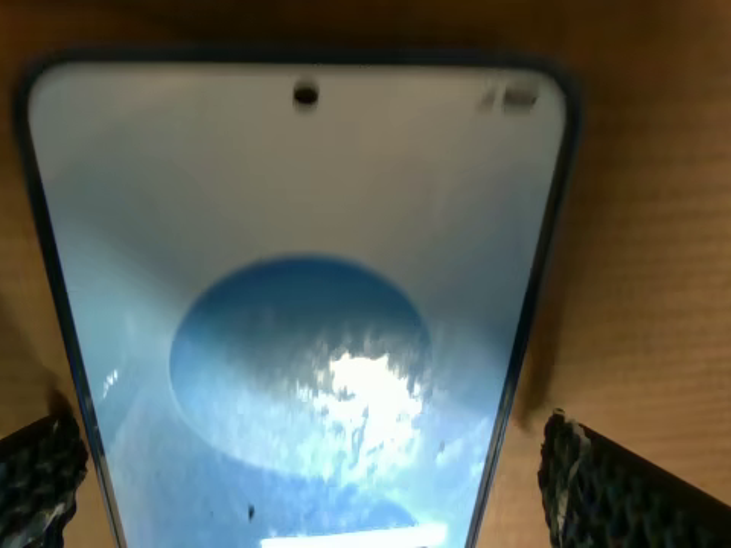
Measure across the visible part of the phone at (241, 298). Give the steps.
Real span ≈ 8.2 cm
Opposite edges: (55, 298), (535, 298)
Span in pixels = 535 - 55 = 480 px
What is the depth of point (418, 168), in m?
0.075
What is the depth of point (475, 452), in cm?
10.1
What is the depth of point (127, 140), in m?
0.070
